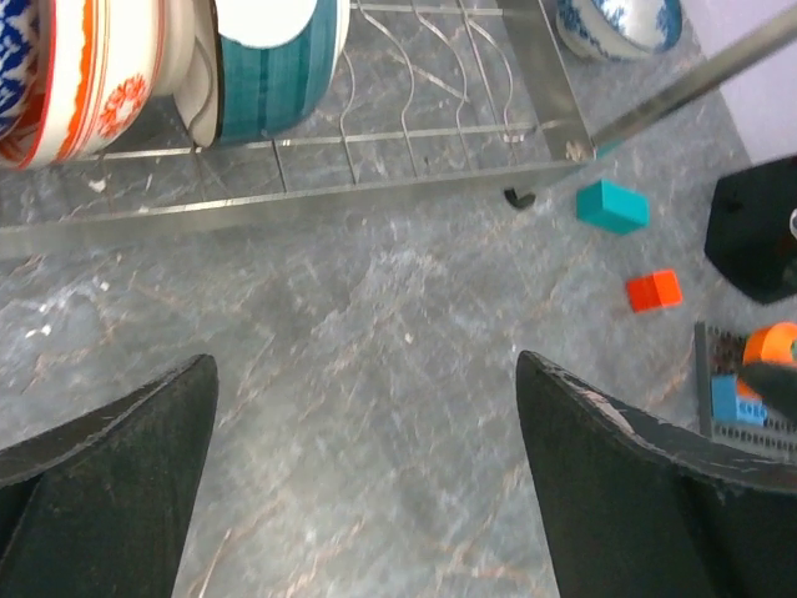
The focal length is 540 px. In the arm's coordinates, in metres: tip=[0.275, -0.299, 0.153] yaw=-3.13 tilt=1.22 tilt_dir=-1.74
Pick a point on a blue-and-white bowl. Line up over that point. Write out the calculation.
Blue-and-white bowl: at (610, 29)
Going straight down, the gripper lands at: (247, 412)
Gap right in the image ≈ 0.239 m
Gap up in the image ≈ 0.282 m
Image right, in the arm's axes = (cos(yaw), sin(yaw)) = (cos(-3.13), sin(-3.13)) = (-1.000, -0.012)
Image up, in the arm's axes = (-sin(yaw), cos(yaw)) = (0.012, -1.000)
Move = gap right × image right + gap up × image up = 0.239 × (-1.000, -0.012) + 0.282 × (0.012, -1.000) = (-0.236, -0.285) m
New position = tip + move = (0.275, -0.299) + (-0.236, -0.285) = (0.039, -0.584) m
Length of the move = √((-0.236)² + (-0.285)²) = 0.370 m
Lined up to begin with (within 0.02 m)? 0.370 ≥ 0.02, so no
